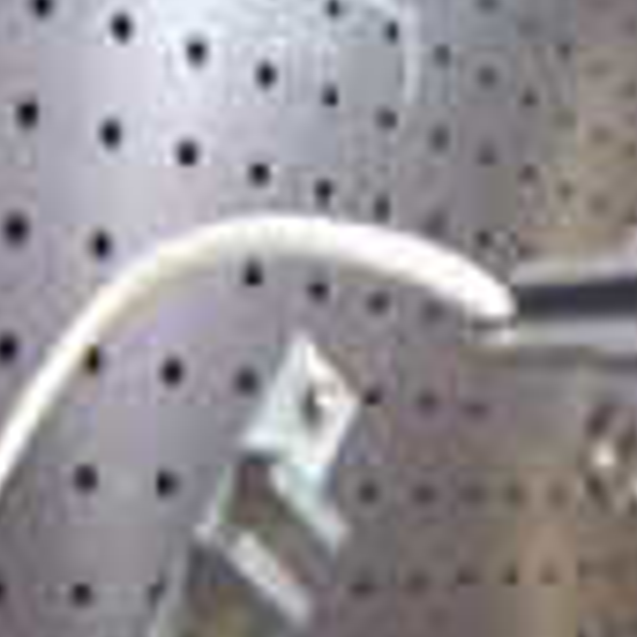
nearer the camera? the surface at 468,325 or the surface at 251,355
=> The surface at 251,355.
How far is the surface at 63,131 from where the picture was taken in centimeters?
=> Roughly 21.6 cm.
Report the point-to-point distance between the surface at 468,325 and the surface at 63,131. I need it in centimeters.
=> Roughly 16.2 cm.
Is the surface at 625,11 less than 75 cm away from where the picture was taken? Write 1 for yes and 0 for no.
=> 1
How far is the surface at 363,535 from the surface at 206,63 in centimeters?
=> Roughly 13.1 cm.
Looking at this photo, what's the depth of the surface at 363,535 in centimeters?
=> Roughly 27.0 cm.
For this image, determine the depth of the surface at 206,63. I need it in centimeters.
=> Roughly 24.3 cm.
